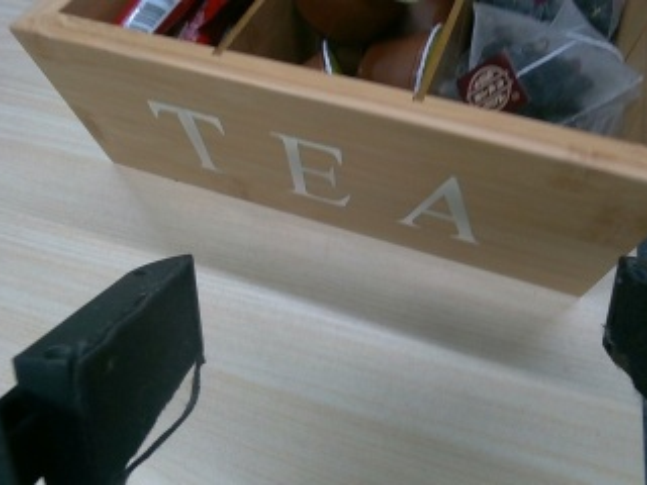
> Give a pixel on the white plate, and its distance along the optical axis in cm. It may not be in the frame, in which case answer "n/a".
n/a
